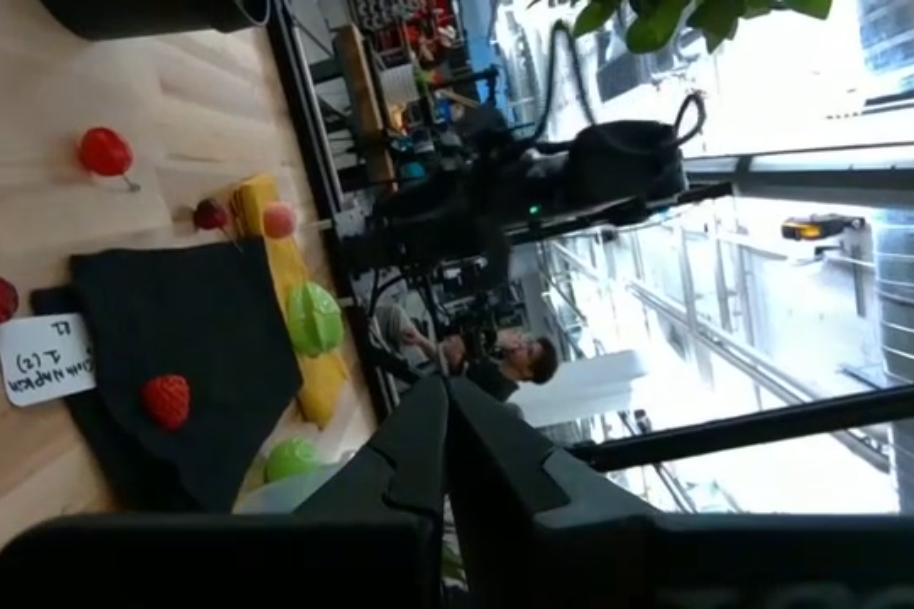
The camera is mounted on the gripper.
Counting pixel columns from the left edge, does the white tag at pixel (44, 344) come before the middle column? yes
If you stood where the camera is, facing the same way, which way, left or right, would you turn your head to look straight at the black cloth at pixel (180, 307)? left
